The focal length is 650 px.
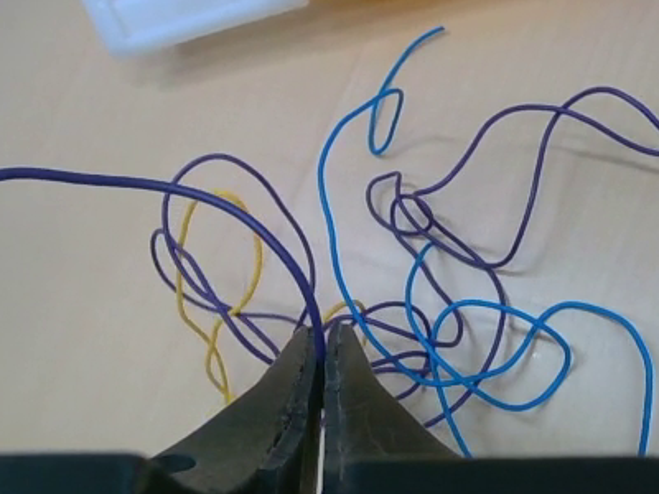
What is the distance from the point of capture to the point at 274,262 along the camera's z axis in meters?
0.28

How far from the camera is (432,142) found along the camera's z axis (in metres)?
0.26

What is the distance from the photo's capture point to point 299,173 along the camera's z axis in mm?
294

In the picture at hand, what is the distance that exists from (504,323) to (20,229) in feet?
0.97

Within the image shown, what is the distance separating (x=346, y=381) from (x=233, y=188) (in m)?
0.22

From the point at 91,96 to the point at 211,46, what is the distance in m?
0.09

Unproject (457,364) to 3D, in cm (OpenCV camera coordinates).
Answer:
(4.5, 4.2, 22.9)

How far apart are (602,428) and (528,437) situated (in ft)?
0.08

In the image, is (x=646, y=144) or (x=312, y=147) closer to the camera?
(x=646, y=144)

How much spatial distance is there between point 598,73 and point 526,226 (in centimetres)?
6.8

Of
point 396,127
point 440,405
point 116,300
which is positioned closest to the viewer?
point 440,405

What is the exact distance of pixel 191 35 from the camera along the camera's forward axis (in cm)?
32.0

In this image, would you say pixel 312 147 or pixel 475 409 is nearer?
pixel 475 409

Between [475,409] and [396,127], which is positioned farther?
[396,127]

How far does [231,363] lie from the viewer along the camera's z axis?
28.0 centimetres

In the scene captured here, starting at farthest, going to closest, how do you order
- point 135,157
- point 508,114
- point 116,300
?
point 135,157
point 116,300
point 508,114

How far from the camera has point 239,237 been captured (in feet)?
0.98

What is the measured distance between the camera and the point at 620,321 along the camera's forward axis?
20.6 cm

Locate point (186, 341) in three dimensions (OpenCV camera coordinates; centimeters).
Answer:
(-6.4, 4.3, 29.6)

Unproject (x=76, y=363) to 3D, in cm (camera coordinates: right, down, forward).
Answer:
(-12.7, 5.8, 32.8)

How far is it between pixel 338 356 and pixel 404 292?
0.430 feet

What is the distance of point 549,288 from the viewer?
0.22 meters

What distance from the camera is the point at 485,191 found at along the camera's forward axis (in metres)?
0.24
